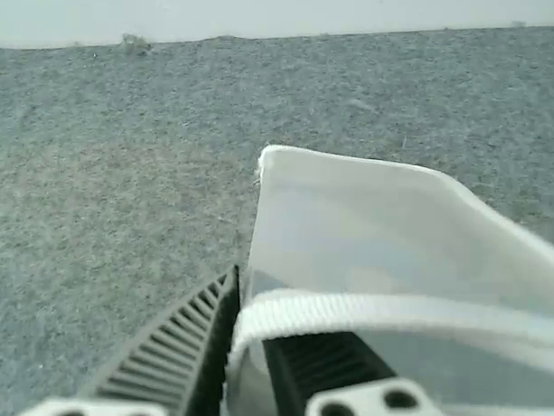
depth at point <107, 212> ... 32 centimetres
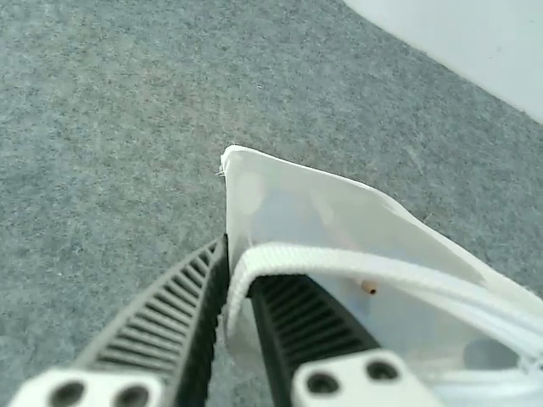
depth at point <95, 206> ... 29 centimetres
